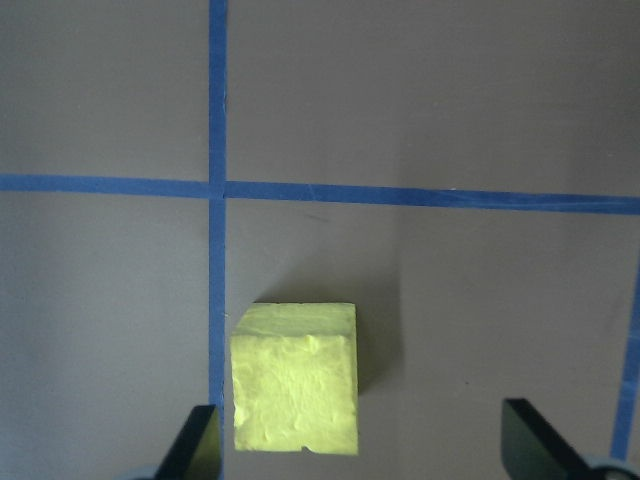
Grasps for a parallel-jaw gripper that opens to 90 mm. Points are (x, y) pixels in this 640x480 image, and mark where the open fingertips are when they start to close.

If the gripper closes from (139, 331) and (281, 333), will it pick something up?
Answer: No

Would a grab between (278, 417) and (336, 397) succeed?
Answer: No

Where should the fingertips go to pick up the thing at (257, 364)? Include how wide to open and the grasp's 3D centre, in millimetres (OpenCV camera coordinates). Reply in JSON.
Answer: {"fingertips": [[227, 371], [379, 373]], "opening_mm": 80, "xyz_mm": [-11, 70, 241]}

